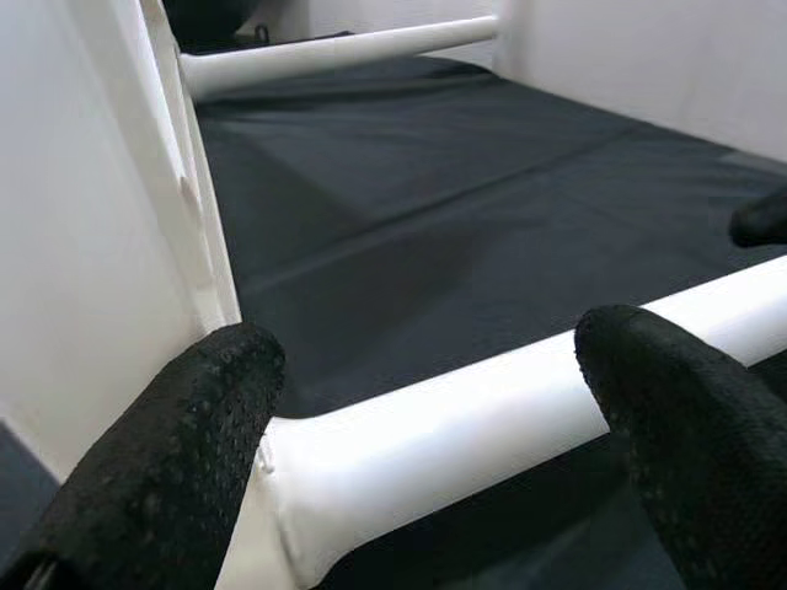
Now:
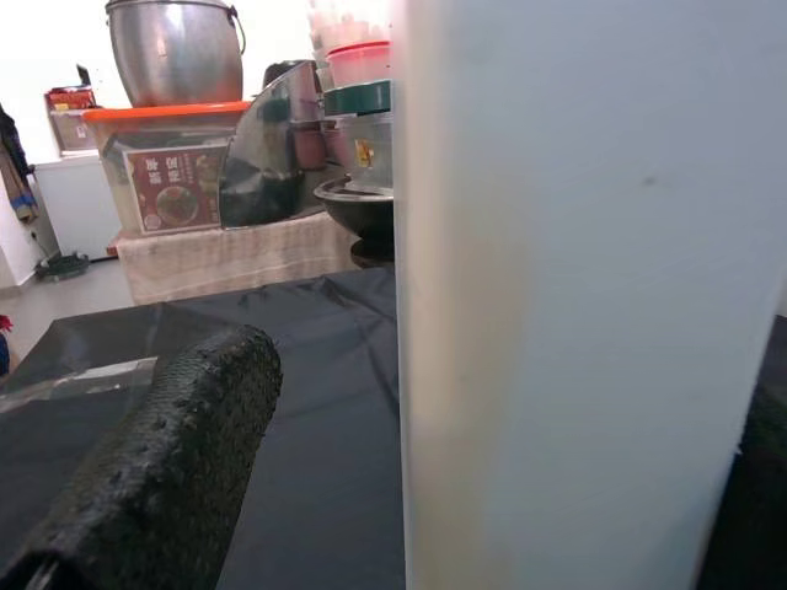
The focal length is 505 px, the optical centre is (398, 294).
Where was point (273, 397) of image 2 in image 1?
on the gripper
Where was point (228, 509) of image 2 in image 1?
on the gripper
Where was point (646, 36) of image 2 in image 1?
out of view
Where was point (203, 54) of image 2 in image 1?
out of view
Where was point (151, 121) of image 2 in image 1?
out of view
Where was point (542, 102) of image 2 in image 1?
out of view
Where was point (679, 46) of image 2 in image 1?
out of view
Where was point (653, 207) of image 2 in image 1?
out of view
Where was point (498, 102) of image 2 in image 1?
out of view
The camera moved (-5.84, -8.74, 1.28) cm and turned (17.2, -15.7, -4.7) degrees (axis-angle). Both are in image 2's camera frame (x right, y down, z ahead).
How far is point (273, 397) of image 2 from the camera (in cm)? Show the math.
Same point in image 1: it moves with the camera, so can't triangulate
Depth ≈ 9.6 cm
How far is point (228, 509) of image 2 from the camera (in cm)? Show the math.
Same point in image 1: it moves with the camera, so can't triangulate
Depth ≈ 7.2 cm
